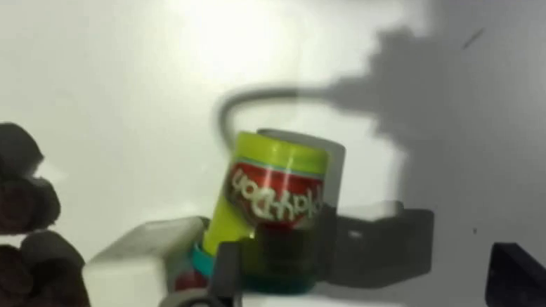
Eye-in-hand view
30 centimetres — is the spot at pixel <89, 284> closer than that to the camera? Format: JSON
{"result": true}

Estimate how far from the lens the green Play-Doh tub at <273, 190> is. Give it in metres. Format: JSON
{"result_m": 0.183}

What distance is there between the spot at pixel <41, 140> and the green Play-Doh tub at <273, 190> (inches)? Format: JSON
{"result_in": 4.8}

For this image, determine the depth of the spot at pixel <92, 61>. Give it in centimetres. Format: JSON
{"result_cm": 22.8}

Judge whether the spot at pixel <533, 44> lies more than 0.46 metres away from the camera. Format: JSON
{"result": false}

